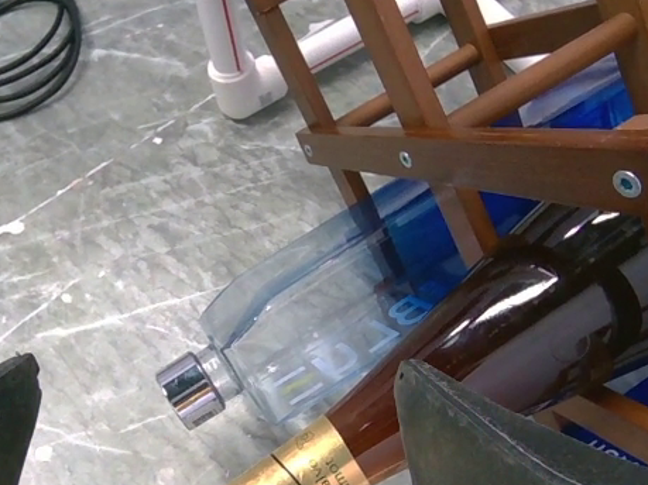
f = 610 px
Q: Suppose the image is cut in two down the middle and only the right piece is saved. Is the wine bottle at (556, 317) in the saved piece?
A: Yes.
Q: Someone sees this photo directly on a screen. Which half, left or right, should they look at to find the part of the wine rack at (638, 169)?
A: Right.
